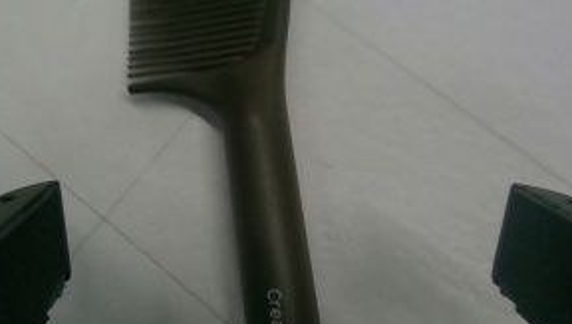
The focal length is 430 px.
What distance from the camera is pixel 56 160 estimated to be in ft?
0.411

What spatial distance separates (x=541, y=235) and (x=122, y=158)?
10.7 centimetres

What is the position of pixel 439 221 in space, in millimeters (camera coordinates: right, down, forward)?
(45, 18, 133)

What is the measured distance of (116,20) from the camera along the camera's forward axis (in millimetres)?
136

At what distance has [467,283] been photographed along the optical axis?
0.426ft

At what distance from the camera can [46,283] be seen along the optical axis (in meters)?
0.076

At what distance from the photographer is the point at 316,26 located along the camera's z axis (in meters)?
0.142

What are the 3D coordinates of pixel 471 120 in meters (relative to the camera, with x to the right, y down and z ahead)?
(0.057, -0.013, 0.140)

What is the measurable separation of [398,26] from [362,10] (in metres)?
0.012

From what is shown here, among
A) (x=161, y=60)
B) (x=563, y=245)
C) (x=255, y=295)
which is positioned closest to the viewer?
(x=563, y=245)

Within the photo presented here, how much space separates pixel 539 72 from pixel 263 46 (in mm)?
87

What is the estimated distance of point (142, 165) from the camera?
127 mm

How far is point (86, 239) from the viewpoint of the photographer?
4.78 inches

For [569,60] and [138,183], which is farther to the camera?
[569,60]

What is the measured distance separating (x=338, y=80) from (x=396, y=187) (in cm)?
3.8

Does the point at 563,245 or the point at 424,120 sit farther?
the point at 424,120

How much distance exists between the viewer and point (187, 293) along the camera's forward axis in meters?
0.121

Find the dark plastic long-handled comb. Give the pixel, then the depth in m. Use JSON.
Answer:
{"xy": [257, 136], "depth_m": 0.125}
